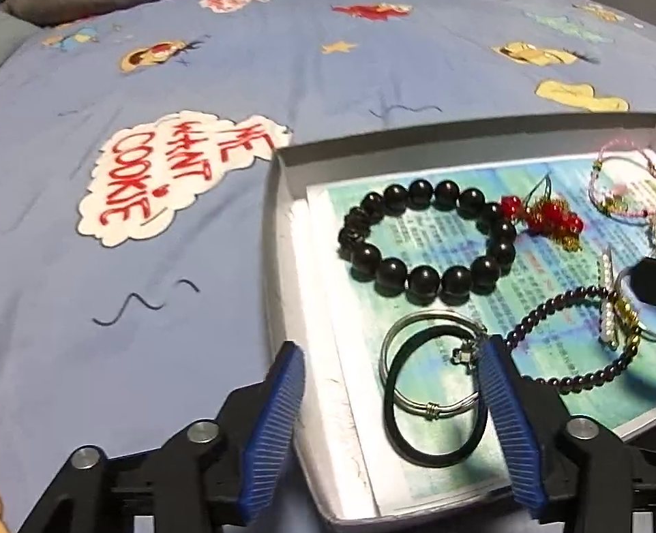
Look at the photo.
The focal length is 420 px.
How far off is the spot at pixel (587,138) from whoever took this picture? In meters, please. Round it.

0.24 m

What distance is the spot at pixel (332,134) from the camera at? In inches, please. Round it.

11 in

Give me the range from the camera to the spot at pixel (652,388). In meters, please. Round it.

0.13 m

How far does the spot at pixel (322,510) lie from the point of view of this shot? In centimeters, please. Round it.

10 cm

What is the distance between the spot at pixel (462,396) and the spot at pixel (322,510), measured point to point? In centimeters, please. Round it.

8 cm

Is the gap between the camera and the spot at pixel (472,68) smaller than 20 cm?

No

